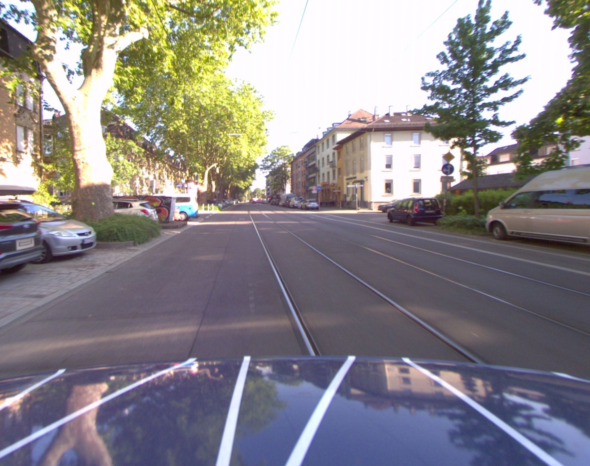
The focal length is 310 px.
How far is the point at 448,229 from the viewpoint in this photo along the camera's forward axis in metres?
16.0

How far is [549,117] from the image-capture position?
1514cm

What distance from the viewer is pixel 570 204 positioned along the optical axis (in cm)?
1034

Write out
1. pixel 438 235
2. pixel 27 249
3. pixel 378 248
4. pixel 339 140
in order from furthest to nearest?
pixel 339 140, pixel 438 235, pixel 378 248, pixel 27 249

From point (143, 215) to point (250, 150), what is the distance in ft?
109

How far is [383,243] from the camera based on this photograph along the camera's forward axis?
11.5m

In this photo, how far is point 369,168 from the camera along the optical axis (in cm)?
3900

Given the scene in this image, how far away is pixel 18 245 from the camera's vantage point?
528 cm

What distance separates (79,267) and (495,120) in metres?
16.9

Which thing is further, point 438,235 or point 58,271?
point 438,235

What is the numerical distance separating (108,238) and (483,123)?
15.7 meters

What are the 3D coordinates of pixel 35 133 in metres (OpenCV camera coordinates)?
(-21.37, -8.05, 21.68)

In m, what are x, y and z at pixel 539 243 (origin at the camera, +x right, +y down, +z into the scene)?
(8.34, 0.26, 12.40)

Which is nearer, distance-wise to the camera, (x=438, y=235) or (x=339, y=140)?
(x=438, y=235)

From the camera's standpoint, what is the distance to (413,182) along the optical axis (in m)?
39.6

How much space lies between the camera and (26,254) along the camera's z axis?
5.52m

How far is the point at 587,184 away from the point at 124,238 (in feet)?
45.0

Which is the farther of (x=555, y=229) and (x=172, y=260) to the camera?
(x=555, y=229)

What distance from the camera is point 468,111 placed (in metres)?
14.7

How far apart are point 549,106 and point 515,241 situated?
690 cm

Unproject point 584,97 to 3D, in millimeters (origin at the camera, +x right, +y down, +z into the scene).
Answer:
(12075, -5885, 14751)

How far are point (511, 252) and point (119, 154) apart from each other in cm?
3626

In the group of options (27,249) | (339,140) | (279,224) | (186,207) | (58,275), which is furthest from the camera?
(339,140)
